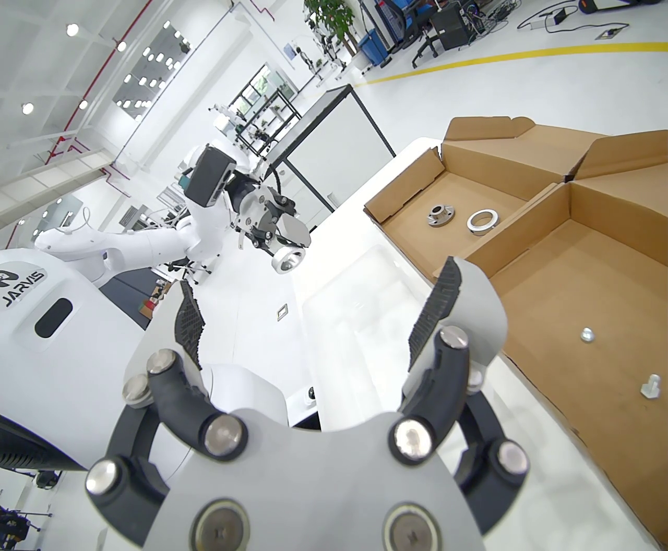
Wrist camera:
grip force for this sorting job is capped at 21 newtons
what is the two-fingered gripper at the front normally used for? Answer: grabbing and holding things
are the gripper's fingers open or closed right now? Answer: open
Straight-line distance, pixel (488, 267) to the flanged hub at (441, 214)? I need it in m. Number only. Answer: 0.18
closer to camera: the flanged hub at (441, 214) or pixel (102, 184)? Answer: flanged hub at (441, 214)
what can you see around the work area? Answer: cardboard boxes, metal parts, a white robot, a gripper, a plant
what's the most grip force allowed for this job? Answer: 21 newtons
